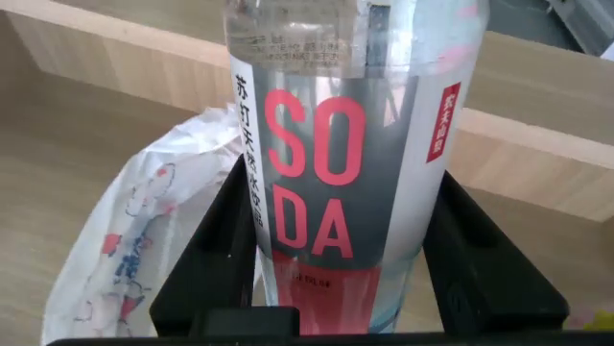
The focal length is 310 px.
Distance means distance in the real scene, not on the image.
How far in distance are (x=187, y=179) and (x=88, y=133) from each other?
247 mm

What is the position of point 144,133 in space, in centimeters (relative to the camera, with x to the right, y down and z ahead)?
(-29.4, -7.0, 56.7)

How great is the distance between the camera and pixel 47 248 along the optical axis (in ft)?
1.375

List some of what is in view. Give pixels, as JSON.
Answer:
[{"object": "bottle", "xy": [345, 143]}]

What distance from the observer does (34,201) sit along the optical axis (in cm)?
45.6

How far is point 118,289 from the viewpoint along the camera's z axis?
0.388m

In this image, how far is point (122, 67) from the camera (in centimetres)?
55.3

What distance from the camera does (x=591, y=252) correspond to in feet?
1.776

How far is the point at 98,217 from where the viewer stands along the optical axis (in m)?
0.382

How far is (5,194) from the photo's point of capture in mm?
456

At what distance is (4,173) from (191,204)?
0.968ft

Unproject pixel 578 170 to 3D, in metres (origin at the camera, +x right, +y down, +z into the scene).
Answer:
(0.453, -0.002, 0.508)

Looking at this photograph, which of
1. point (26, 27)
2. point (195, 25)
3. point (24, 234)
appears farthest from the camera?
point (26, 27)

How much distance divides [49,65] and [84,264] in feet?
1.479

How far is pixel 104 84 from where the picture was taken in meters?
0.592

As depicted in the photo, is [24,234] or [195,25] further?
[24,234]

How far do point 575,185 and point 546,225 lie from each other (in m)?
0.085

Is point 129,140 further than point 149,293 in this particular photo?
Yes
